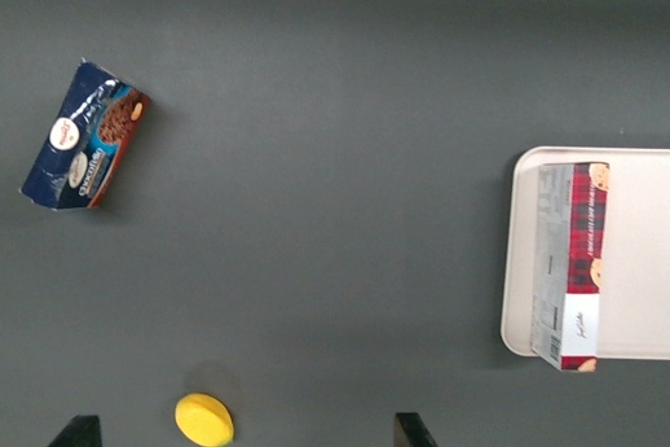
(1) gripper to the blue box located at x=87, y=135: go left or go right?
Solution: Left.
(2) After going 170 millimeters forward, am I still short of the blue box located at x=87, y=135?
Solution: Yes.
